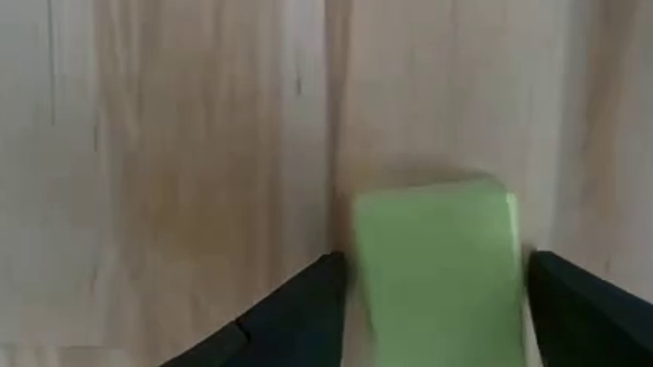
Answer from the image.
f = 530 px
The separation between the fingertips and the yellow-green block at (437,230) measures 1.6 cm.
